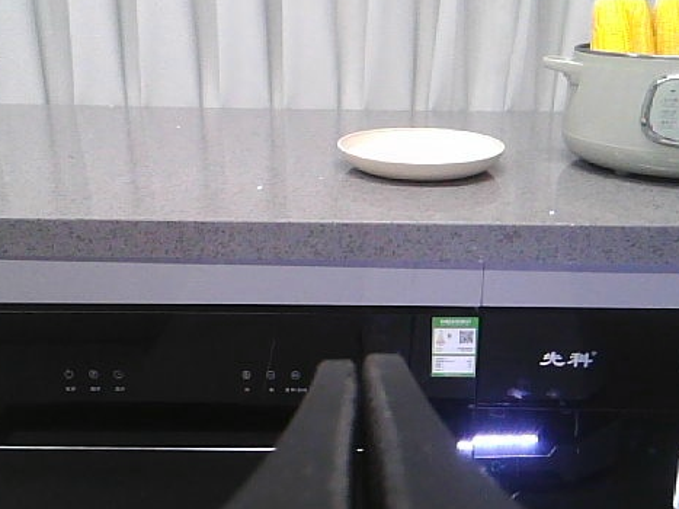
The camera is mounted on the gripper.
Who is nearer to the camera, the surface at (29,77) or the surface at (54,425)?

Going with the surface at (54,425).

Which one is less deep in the scene, the surface at (419,297) or the surface at (300,499)?

Should be the surface at (300,499).

For this image, determine the depth of the surface at (333,490). Answer in millimetres.

It's roughly 79 mm from the lens.

The surface at (612,178): how much farther than the surface at (5,247), in millimetres?

Approximately 152 mm.

